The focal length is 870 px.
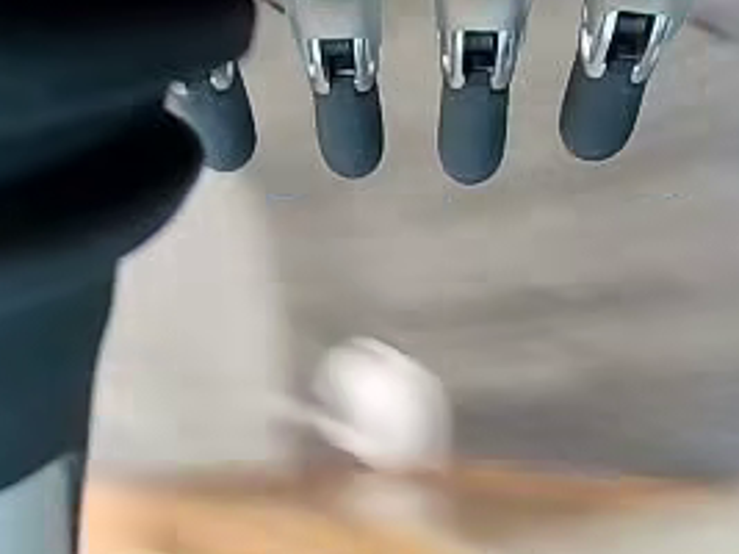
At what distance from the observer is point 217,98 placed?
14.1 cm

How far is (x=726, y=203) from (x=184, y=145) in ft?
2.192

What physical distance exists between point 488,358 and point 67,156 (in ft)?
2.634

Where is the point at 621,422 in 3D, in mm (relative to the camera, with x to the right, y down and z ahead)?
(213, 123, 719)

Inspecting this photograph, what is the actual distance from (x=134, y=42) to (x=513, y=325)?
0.781 meters

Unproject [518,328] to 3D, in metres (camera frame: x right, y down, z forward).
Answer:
(0.141, 0.049, 0.815)

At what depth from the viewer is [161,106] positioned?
0.068m

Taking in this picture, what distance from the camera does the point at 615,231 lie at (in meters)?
0.745

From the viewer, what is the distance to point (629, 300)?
725mm

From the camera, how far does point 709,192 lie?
2.235ft

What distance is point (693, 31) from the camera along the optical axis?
2.316 ft

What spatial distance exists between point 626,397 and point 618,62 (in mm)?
609

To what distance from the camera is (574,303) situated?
2.525 feet

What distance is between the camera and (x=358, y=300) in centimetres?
101.2

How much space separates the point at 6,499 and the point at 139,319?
2.924ft

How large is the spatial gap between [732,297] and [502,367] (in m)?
0.236

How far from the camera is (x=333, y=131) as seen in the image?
16.8 centimetres

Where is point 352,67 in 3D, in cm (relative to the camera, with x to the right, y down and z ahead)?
(-0.3, -3.5, 15.4)
